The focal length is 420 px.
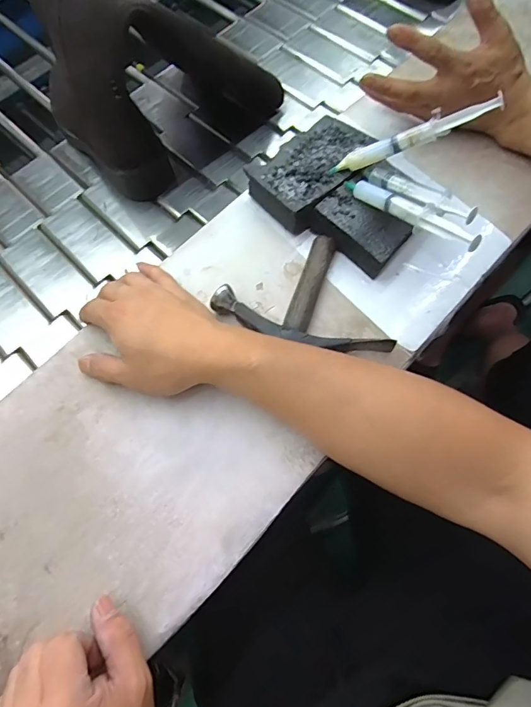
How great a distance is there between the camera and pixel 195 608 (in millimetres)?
324

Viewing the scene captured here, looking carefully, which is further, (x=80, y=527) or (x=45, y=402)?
(x=45, y=402)

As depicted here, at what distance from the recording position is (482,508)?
295mm

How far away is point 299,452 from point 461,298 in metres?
0.221

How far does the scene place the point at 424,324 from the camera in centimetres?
40.2

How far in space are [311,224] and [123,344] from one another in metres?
0.226

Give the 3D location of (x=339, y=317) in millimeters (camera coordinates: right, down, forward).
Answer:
(72, -35, 405)

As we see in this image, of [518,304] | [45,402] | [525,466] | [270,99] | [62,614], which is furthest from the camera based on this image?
[518,304]

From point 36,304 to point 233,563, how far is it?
14.24 inches

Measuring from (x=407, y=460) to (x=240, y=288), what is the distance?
0.225 metres

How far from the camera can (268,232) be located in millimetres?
442

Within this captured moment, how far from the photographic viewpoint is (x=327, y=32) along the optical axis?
2.146 feet

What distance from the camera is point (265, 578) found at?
0.504 meters

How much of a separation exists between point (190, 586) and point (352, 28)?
0.792 meters

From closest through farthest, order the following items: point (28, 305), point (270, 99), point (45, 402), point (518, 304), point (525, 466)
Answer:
1. point (525, 466)
2. point (45, 402)
3. point (28, 305)
4. point (270, 99)
5. point (518, 304)

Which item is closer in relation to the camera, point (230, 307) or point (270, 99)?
point (230, 307)

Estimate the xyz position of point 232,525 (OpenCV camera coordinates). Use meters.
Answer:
(-0.027, 0.141, 0.341)

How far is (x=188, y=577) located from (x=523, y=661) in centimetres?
32.4

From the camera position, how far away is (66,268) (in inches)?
19.76

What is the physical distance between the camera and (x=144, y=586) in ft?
1.070

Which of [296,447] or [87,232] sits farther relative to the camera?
[87,232]

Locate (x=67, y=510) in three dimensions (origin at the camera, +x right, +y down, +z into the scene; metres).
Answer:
(-0.166, 0.132, 0.351)

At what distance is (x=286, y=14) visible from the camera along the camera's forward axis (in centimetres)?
66.3
